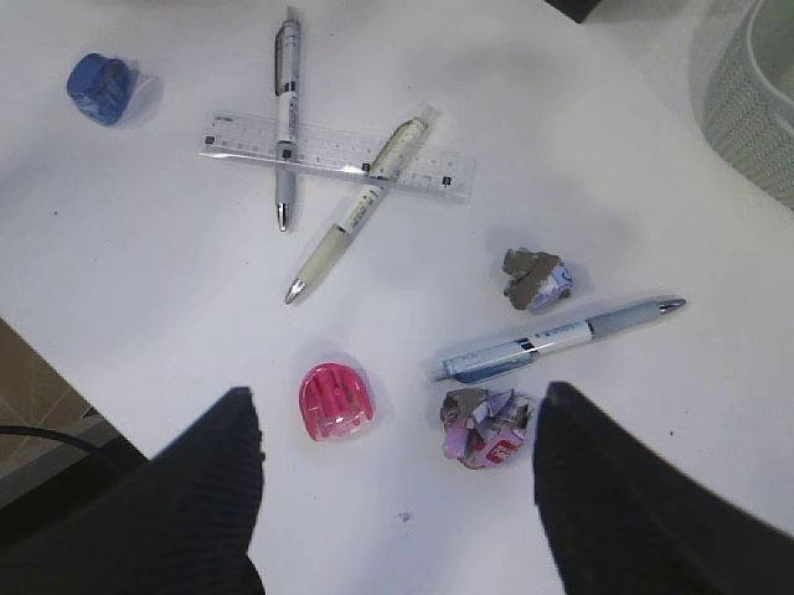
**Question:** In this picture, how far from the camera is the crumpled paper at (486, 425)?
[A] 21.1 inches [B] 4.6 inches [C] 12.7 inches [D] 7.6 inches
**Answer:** [C]

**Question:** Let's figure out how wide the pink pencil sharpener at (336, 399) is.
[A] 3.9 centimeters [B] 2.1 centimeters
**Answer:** [A]

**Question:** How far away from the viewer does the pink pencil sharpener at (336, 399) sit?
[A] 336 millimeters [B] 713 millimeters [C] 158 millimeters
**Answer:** [A]

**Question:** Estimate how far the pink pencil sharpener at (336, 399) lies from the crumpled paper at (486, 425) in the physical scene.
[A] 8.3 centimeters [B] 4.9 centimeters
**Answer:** [A]

